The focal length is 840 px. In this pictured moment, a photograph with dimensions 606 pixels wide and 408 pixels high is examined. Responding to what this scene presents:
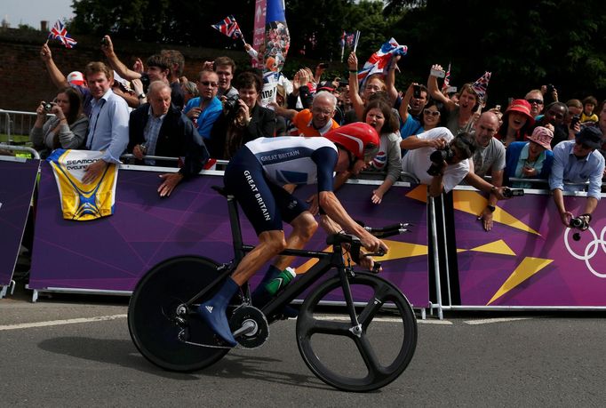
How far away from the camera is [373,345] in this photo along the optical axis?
256 inches

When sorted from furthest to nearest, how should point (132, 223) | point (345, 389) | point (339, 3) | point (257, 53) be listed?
point (339, 3)
point (257, 53)
point (132, 223)
point (345, 389)

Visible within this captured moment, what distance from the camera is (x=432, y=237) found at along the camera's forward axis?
823 centimetres

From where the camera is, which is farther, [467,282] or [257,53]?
[257,53]

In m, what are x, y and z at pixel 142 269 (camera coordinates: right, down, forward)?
(-1.51, 0.62, 7.85)

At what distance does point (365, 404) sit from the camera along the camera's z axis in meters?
5.36

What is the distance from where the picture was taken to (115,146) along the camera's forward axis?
7.88 metres

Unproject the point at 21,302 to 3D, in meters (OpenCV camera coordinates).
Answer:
(-2.58, 0.91, 7.68)

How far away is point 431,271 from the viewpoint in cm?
827

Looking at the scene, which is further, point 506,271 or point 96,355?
point 506,271

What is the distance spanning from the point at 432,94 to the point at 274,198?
4.13 m

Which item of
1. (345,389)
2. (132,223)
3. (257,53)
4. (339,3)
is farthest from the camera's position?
(339,3)

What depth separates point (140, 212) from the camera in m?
7.87

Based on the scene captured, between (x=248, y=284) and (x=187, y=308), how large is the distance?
18.0 inches

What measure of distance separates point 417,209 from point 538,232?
1300 mm

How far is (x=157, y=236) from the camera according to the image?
7.86m

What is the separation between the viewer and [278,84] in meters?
10.4

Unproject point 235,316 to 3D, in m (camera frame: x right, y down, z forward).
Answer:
(-0.46, 0.77, 5.73)

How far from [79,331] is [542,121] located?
613 centimetres

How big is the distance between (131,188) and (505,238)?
3709 millimetres

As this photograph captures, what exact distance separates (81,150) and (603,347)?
507 cm

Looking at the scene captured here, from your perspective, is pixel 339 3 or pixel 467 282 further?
pixel 339 3

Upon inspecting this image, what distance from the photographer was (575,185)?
341 inches
